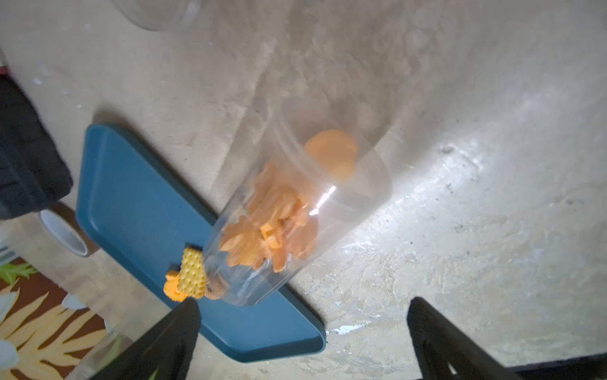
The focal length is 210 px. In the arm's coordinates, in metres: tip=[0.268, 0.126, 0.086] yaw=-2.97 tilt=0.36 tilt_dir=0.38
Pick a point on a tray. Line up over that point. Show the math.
Tray: at (140, 214)
Where the gripper would land: (339, 210)
Gap right in the picture ≈ -0.226 m
Gap up in the picture ≈ -0.057 m
Picture right, in the arm's axes = (cos(yaw), sin(yaw)) = (cos(-2.97), sin(-2.97)) = (-0.985, -0.171)
Picture up, in the arm's axes = (-sin(yaw), cos(yaw)) = (0.171, -0.985)
Move = gap right * picture right + gap up * picture up = -0.226 * (-0.985, -0.171) + (-0.057) * (0.171, -0.985) = (0.213, 0.095) m
Target = tip + move = (0.268, 0.126) + (0.213, 0.095) = (0.481, 0.221) m
Length of the move = sqrt(0.213^2 + 0.095^2) = 0.233 m
Lined up before moving (within 0.02 m)? 0.233 >= 0.02, so no
